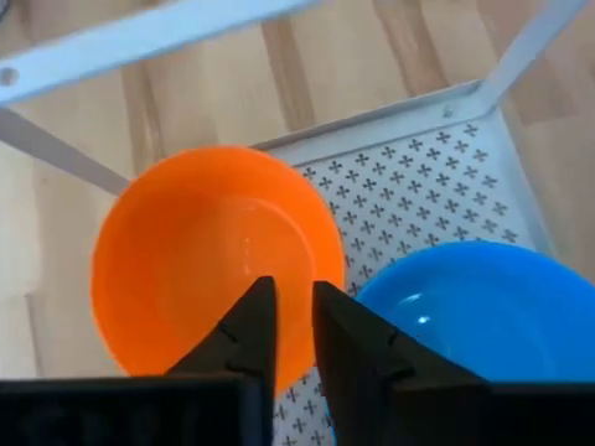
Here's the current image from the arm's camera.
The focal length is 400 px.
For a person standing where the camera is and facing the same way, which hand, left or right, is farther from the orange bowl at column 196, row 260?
right
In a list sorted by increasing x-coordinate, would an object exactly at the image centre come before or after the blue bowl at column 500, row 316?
before
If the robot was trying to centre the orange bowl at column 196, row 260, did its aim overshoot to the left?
no
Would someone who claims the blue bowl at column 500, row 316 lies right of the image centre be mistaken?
no
